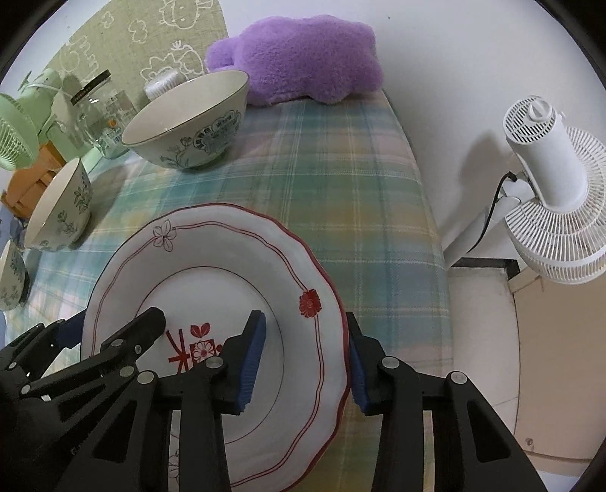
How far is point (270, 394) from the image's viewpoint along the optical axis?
4.17 inches

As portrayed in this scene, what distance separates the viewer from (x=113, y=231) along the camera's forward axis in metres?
0.18

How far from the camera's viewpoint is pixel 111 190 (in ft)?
0.71

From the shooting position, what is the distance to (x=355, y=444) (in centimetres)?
9.8

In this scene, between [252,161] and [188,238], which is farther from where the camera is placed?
[252,161]

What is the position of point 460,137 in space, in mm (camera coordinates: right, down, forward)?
(308, -238, 332)

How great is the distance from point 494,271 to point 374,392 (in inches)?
45.81

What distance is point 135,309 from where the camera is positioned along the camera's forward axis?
0.13 m

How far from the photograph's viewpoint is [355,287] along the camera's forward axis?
0.451 ft

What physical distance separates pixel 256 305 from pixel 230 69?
28.5 cm

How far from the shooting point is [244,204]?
0.17m

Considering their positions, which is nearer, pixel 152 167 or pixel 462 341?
pixel 152 167

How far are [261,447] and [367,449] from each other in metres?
0.06

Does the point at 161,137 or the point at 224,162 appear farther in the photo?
the point at 224,162

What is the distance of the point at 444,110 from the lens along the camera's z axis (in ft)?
0.95

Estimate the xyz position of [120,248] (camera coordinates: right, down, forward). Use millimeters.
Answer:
(-129, -8, 129)

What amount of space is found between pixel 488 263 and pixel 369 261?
1.02m
